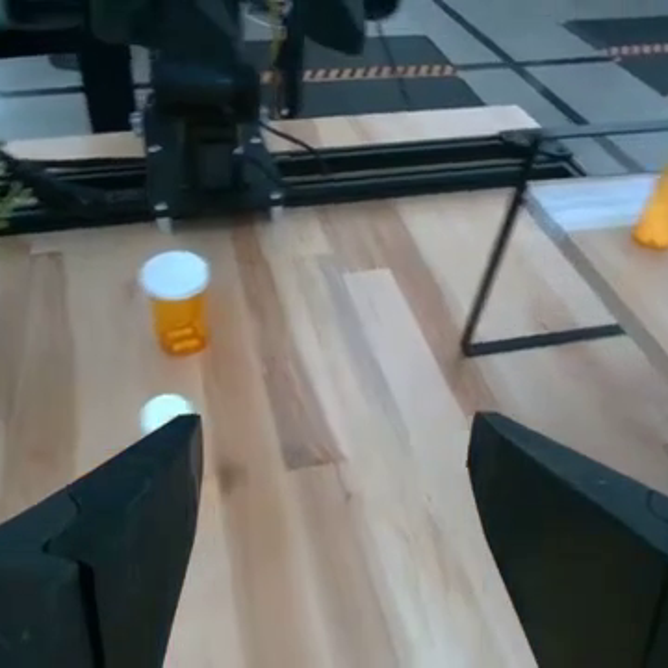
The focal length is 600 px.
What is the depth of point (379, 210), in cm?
59.5
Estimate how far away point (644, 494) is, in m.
0.07
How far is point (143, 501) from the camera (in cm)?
7.3
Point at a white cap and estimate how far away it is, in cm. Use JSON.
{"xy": [173, 275], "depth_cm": 41.9}
